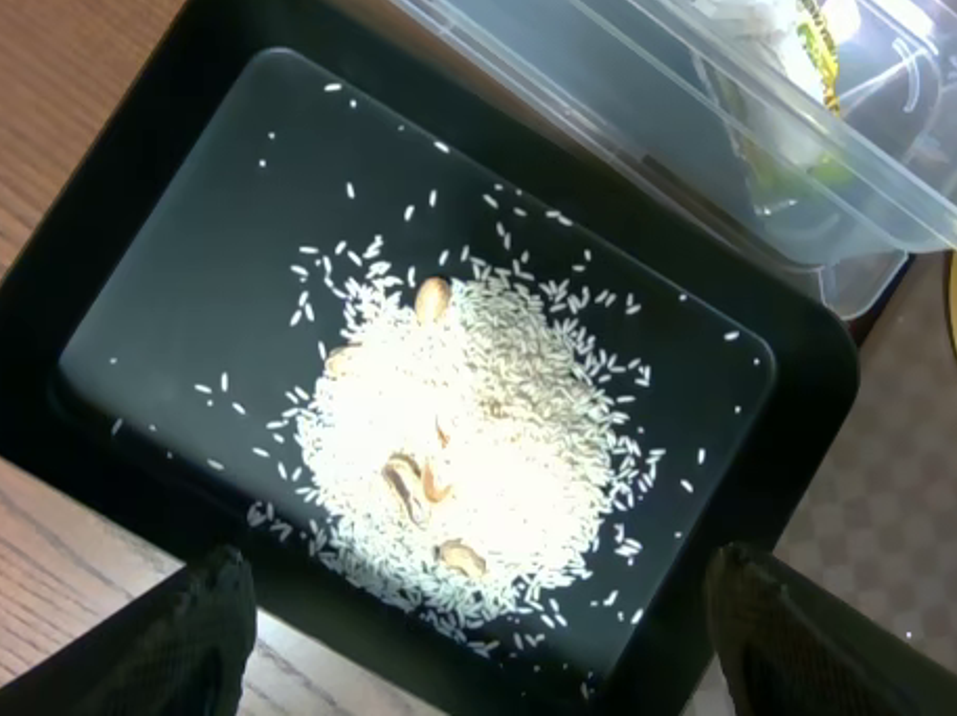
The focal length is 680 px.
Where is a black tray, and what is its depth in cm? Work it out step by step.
Location: (143, 304)
Endpoints: (272, 610), (551, 145)
Apparent size = √((551 − 272)² + (610 − 145)²) = 542 px
Physical size ≈ 19.3 cm
Depth = focal length × physical size ÷ apparent size = 680 × 19.3 ÷ 542 = 24.2 cm
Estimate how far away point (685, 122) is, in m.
0.239
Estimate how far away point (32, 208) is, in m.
0.262
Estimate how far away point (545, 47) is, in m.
0.257
